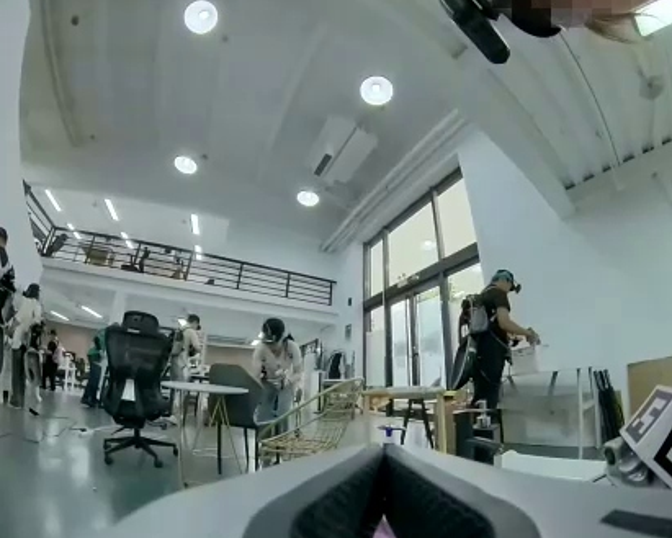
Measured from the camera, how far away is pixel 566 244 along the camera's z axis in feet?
6.392

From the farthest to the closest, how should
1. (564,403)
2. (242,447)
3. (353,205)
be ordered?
(353,205) > (242,447) > (564,403)

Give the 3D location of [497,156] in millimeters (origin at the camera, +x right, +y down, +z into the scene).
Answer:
(2271, -1774, 3091)

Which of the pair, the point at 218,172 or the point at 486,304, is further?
the point at 218,172

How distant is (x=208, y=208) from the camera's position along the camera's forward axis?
6279 millimetres

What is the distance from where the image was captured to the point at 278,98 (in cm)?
445.9

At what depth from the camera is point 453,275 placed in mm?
3764

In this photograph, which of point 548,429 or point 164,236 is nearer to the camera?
point 548,429

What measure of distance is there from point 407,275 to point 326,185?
3101 millimetres

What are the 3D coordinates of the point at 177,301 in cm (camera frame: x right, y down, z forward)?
(-351.9, 59.6, 513.0)

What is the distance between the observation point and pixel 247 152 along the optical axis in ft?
18.215

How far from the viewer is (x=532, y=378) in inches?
71.54

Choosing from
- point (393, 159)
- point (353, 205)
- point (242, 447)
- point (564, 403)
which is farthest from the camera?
point (353, 205)

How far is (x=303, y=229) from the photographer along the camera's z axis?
23.319 feet

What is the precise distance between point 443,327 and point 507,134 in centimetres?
292.2

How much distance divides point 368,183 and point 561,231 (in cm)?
459.0

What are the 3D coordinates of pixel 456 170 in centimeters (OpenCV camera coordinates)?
(219.8, -194.6, 428.1)

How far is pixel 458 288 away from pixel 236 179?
578.3 centimetres

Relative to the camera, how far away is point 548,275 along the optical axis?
206.3cm

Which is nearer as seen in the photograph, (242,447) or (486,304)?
(486,304)

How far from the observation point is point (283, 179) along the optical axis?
6162mm

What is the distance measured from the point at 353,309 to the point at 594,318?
15.512ft

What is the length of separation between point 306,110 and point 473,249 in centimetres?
405.9
